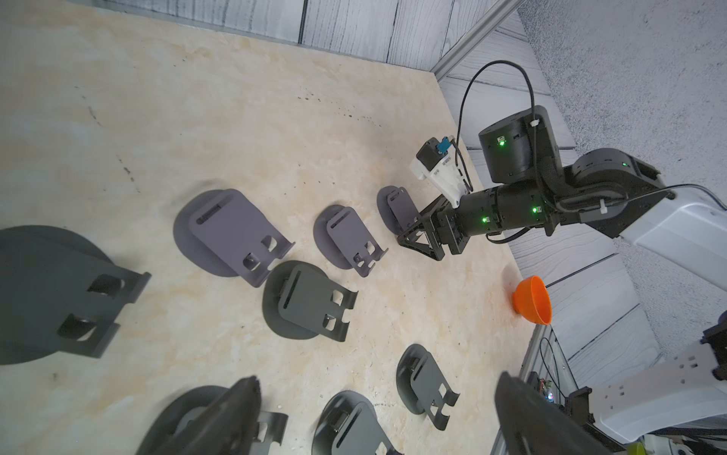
Input: How far does the TCP still need to travel forward to reach the level of the grey-purple phone stand at (395, 209)? Roughly is fine. Spell it out.
Output: Three hundred twenty-four millimetres
Input: Is the grey-purple phone stand at (395, 209) to the gripper's left or to its right?
Output: Right
